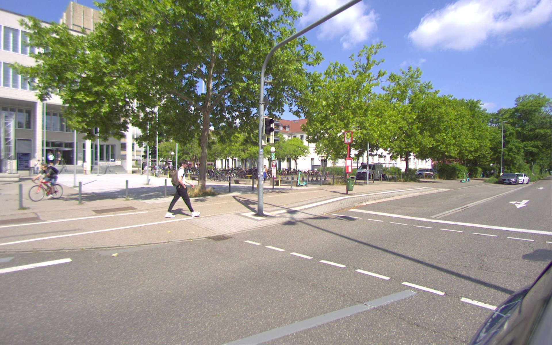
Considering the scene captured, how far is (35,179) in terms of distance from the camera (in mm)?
12428

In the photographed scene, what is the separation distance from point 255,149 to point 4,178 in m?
21.8

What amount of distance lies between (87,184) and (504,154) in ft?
172

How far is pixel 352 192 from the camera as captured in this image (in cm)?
1497

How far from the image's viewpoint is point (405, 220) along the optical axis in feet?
28.8

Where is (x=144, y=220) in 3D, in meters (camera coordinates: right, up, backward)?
(-3.70, -1.42, -8.25)

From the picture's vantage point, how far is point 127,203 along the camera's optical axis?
10514 mm

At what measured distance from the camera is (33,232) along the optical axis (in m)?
6.66

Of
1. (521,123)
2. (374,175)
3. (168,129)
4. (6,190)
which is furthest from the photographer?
(521,123)

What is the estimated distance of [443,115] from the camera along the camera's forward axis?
98.1 feet

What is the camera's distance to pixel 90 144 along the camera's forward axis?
133ft

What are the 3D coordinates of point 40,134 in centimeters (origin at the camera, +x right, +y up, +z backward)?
(-3311, 475, -4086)

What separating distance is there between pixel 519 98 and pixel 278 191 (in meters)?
74.4

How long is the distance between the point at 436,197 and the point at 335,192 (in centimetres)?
575

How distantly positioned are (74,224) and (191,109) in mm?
9905

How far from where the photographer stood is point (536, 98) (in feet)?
174

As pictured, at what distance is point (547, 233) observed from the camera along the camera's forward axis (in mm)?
7011

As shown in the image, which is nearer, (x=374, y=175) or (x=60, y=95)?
(x=60, y=95)

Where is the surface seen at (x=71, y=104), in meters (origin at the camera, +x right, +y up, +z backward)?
(-7.23, 2.23, -10.26)

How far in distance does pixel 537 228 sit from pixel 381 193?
25.2 feet

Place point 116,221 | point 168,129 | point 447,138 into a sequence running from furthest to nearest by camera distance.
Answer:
point 447,138 > point 168,129 > point 116,221

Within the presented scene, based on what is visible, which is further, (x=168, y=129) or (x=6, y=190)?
(x=6, y=190)

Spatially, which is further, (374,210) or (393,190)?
(393,190)
